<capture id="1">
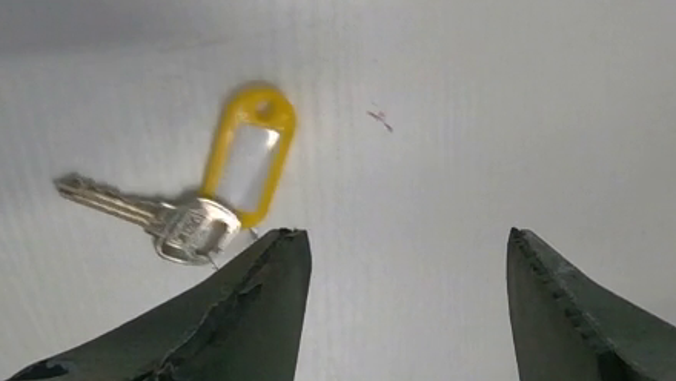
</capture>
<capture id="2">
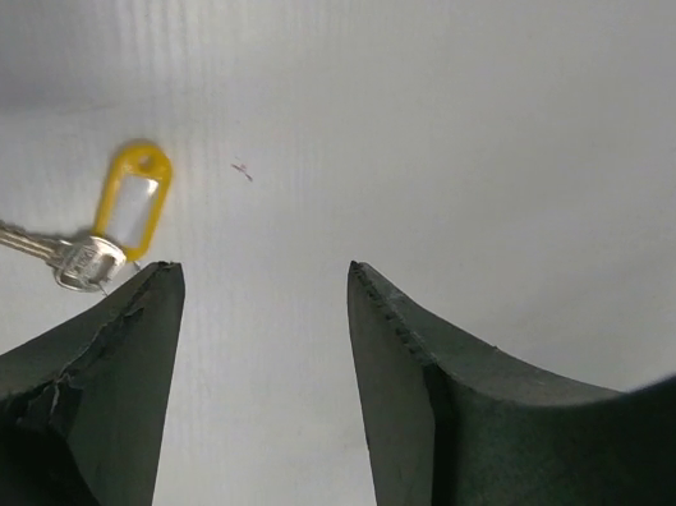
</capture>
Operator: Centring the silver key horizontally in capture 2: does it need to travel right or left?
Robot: Right.
